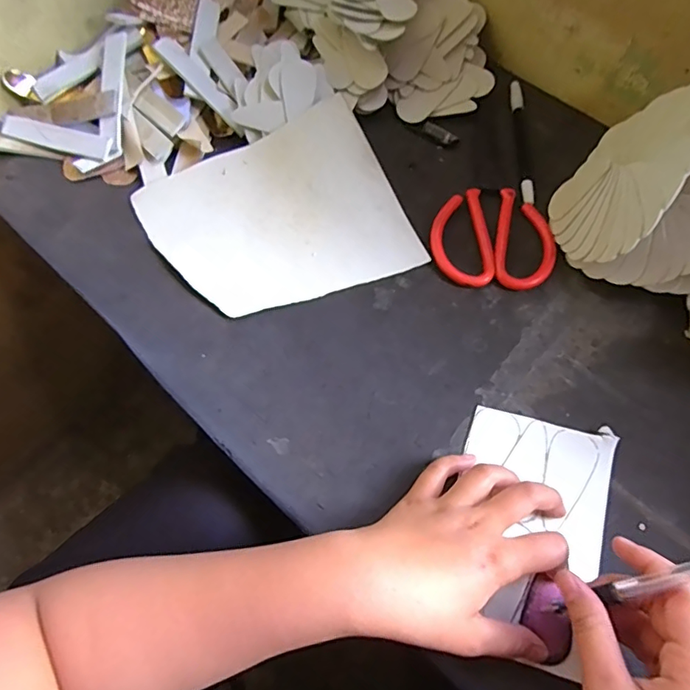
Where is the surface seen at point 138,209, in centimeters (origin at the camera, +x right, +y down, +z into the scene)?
(-17.2, -11.2, 41.3)

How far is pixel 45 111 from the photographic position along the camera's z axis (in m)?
0.445

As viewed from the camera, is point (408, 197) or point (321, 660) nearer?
point (408, 197)

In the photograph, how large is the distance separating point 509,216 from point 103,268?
33.0 cm

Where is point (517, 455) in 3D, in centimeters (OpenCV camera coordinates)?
(12.0, 7.7, 34.6)

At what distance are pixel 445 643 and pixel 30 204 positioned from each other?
0.445m

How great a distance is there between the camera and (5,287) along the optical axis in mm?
569

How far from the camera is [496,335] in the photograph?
384 millimetres

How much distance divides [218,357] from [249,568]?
0.142 meters

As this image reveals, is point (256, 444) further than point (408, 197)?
No

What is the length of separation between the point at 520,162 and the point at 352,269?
0.190m

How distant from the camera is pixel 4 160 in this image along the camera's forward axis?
442mm

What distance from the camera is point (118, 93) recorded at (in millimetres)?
430

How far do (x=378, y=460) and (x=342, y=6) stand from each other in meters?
0.379

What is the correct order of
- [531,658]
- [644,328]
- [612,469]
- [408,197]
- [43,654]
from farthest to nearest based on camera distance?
[408,197]
[644,328]
[612,469]
[531,658]
[43,654]

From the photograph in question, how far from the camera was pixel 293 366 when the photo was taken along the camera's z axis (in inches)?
14.10

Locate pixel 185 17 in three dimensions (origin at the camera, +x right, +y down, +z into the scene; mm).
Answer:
(-148, -304, 462)

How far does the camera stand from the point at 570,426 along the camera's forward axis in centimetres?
35.4

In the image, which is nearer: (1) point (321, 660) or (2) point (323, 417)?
(2) point (323, 417)

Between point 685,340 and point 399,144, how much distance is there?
29.0 cm

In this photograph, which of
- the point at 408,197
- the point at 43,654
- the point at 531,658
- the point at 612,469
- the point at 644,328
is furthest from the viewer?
the point at 408,197

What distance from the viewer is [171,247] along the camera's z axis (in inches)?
15.47

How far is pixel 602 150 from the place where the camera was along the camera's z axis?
16.18 inches
